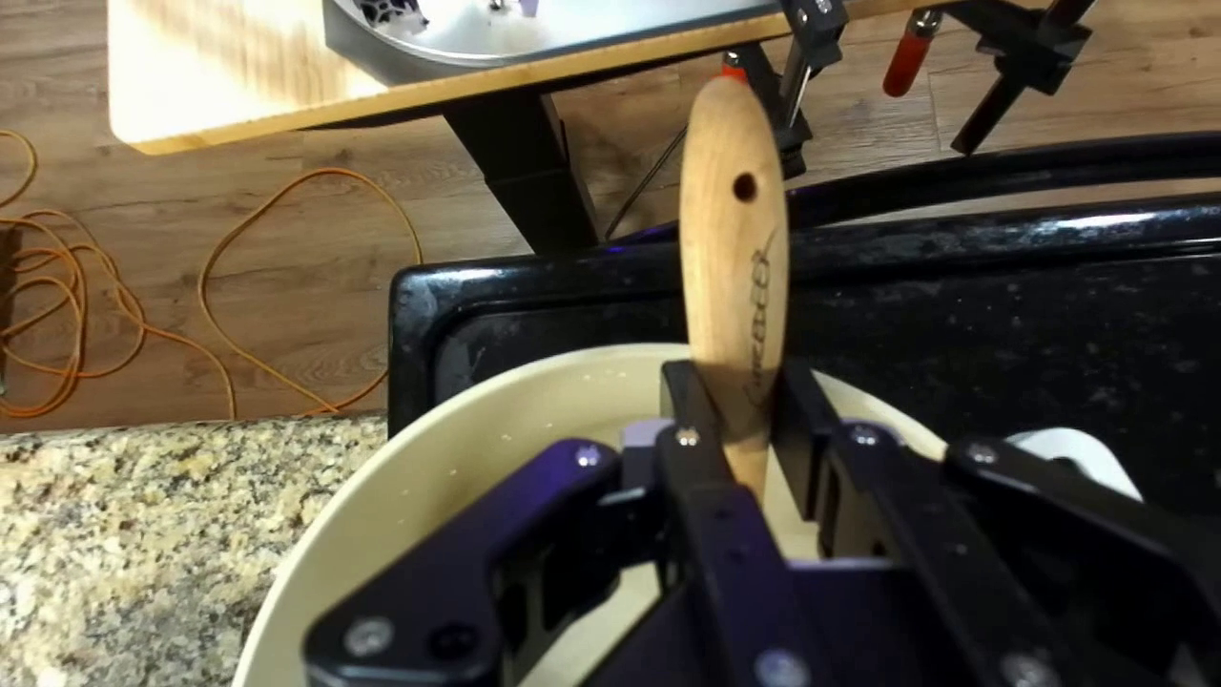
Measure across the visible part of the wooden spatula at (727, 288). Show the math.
Physical span: about 2.3 cm
Edges: (683, 288), (787, 288)
Span in pixels = 787 - 683 = 104 px
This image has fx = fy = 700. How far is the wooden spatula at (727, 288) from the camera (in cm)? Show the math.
Depth = focal length * physical span / span in pixels = 700 * 2.3 / 104 = 15.5 cm
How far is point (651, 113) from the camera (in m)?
1.350
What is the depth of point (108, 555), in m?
0.389
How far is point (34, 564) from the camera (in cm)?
39.2
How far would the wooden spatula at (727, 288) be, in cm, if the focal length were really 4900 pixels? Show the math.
Depth = focal length * physical span / span in pixels = 4900 * 2.3 / 104 = 108.4 cm
